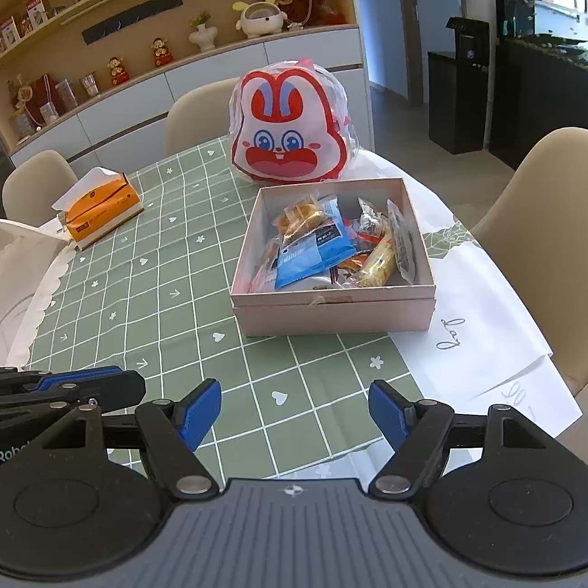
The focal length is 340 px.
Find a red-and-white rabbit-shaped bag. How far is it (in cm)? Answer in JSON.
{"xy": [290, 125], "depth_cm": 46.5}
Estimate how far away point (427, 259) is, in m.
0.307
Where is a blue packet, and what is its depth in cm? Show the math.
Location: (323, 248)
Endpoints: (277, 268), (345, 231)
Span in pixels = √((345 - 277)² + (268 - 231)²) = 77 px
Actual span ≈ 8.4 cm
Distance = focal length × actual span / span in pixels = 340 × 8.4 / 77 = 37.1 cm
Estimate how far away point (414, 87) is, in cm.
247.5
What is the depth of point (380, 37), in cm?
241.4
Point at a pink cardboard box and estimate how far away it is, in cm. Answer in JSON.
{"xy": [398, 305], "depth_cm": 30.9}
